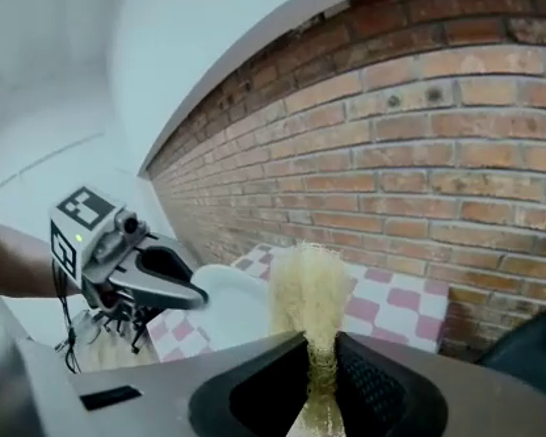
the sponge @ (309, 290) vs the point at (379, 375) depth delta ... 4 cm
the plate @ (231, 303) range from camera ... 18 cm
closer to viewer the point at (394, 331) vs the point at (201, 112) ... the point at (394, 331)
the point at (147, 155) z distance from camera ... 157 cm
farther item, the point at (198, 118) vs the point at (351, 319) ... the point at (198, 118)
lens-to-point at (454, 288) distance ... 36 cm
